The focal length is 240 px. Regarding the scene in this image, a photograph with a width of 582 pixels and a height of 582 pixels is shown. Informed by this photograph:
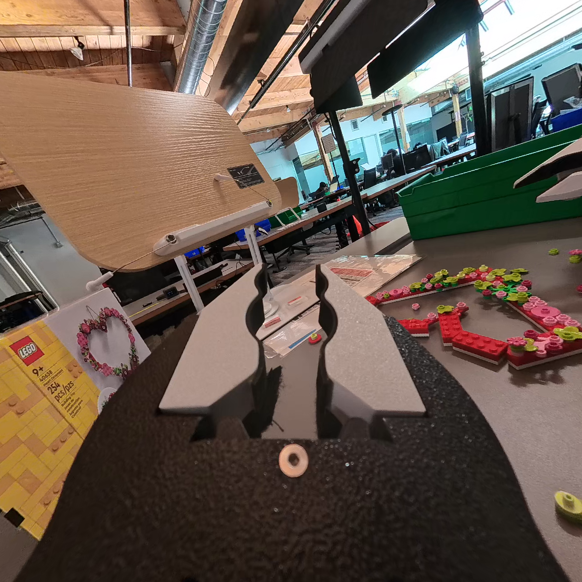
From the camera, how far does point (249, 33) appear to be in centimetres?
260.3

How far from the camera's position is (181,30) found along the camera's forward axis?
2.761m

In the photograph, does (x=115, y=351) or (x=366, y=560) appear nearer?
(x=366, y=560)

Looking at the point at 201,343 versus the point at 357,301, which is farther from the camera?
the point at 357,301

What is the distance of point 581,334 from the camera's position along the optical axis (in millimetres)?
162

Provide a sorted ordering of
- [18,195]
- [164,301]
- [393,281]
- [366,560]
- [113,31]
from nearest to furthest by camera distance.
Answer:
[366,560] < [393,281] < [164,301] < [113,31] < [18,195]

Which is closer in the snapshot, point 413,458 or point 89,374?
point 413,458

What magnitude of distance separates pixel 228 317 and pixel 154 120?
1.300 ft

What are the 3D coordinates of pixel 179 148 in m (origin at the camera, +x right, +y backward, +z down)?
(-0.164, -0.359, -0.210)

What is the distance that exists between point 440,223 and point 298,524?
520 mm

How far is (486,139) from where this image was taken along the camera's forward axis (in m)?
1.223

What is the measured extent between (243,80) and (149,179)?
385.8 centimetres

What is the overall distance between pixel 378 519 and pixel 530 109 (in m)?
2.113

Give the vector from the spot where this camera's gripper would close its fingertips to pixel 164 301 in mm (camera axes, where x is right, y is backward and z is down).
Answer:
(-782, -1352, 81)

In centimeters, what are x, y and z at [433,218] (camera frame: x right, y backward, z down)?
(26.4, -45.2, -13.4)

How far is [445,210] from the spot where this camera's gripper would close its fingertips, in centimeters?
41.3

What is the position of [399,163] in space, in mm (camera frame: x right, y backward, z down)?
(2193, -4913, -2571)

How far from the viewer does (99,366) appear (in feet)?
0.878

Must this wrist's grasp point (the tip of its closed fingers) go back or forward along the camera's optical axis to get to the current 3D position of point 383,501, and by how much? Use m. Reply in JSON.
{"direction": "back", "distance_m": 0.108}

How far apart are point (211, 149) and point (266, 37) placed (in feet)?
10.165

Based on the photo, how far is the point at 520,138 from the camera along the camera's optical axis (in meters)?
1.377

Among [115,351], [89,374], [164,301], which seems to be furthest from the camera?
[164,301]

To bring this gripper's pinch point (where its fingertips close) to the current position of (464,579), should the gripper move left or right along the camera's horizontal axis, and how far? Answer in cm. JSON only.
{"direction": "right", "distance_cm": 2.6}

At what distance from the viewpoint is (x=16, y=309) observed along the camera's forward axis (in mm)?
4221

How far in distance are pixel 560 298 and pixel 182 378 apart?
30.6 cm

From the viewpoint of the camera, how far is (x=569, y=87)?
1765mm

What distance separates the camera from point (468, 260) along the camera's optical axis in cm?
34.0
